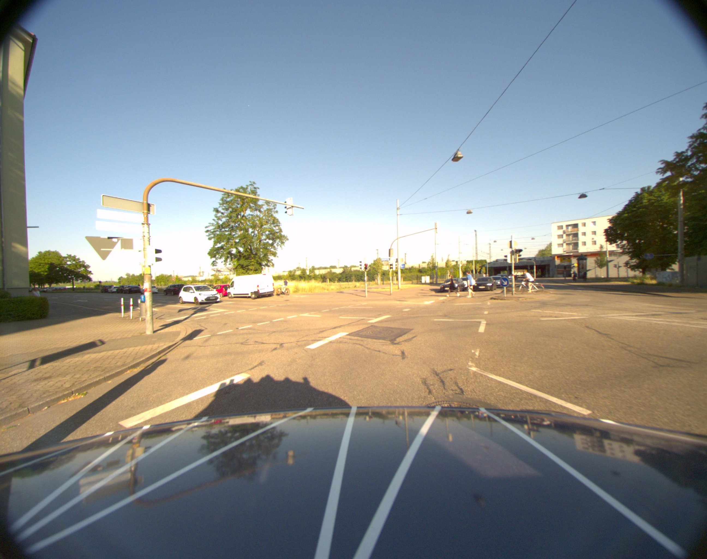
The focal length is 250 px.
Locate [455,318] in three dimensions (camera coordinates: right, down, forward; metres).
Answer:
(3.67, 1.33, 9.02)

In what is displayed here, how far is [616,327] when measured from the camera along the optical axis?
6.89m

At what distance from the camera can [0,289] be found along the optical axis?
44.6 feet

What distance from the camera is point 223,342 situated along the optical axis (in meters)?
7.21

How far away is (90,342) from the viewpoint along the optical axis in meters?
7.58

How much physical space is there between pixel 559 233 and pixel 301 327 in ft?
317

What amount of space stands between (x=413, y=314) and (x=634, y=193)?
157 ft

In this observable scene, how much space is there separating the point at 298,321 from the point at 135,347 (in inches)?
193

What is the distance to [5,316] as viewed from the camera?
36.6 feet

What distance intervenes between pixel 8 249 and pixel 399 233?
95.9ft

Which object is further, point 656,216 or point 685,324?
point 656,216

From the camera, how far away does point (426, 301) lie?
16.5 m

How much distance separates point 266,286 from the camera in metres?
25.2

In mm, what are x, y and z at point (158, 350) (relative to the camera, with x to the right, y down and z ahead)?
(-5131, 1781, 6483)

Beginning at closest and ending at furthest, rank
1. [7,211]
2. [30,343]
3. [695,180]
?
[30,343], [7,211], [695,180]

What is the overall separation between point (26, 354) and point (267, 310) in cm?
859

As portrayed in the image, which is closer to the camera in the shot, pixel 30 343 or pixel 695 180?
pixel 30 343

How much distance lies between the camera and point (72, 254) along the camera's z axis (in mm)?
72835

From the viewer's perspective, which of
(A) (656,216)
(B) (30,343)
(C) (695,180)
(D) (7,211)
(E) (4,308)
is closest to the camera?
(B) (30,343)

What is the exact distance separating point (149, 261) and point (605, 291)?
106ft

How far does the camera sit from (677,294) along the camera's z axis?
57.7ft

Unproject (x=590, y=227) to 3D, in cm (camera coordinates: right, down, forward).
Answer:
(6927, -1596, 7302)

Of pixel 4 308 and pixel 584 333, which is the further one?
pixel 4 308
